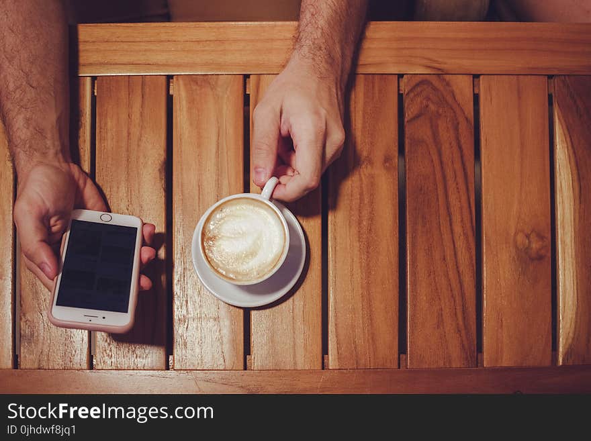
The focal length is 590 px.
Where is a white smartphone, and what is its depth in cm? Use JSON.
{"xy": [97, 273], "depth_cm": 69.4}
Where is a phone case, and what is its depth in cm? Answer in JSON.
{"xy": [97, 325], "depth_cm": 67.2}
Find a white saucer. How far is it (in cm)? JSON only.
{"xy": [264, 286], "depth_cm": 70.6}
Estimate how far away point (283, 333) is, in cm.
71.4
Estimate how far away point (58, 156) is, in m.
0.703
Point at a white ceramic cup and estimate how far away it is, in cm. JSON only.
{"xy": [270, 205], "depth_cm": 66.1}
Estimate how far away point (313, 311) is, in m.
0.716
